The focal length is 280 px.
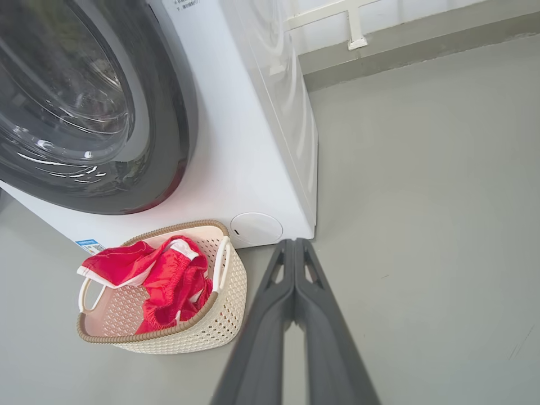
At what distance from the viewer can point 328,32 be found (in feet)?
3.372

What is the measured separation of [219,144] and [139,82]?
0.411 ft

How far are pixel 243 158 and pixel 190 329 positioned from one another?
25.6 centimetres

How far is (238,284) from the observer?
0.490m

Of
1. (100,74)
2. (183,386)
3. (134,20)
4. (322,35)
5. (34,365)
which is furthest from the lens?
(322,35)

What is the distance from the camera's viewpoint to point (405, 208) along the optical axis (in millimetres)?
534

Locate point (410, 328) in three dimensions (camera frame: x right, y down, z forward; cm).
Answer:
(20.3, 18.2, 38.3)

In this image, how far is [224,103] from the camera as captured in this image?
14.15 inches

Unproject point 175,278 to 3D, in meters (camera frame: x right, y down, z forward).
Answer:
(-0.165, 0.133, 0.488)

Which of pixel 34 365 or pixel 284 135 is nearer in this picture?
pixel 284 135

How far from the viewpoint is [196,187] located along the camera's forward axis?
47.8 centimetres

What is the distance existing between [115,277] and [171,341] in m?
0.191

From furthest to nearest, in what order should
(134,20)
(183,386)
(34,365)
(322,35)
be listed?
1. (322,35)
2. (34,365)
3. (183,386)
4. (134,20)

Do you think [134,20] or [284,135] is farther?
[284,135]

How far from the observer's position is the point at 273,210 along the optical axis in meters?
0.493

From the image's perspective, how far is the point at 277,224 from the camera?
51.8cm

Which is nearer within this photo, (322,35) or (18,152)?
(18,152)

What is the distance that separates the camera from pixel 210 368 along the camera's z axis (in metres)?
0.458

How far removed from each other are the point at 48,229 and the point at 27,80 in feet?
2.848

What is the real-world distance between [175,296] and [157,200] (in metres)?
0.169

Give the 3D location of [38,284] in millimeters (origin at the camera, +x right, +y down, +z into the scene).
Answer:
(-694, 247, 831)

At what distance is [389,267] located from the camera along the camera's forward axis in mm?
460

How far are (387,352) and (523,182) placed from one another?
0.406m
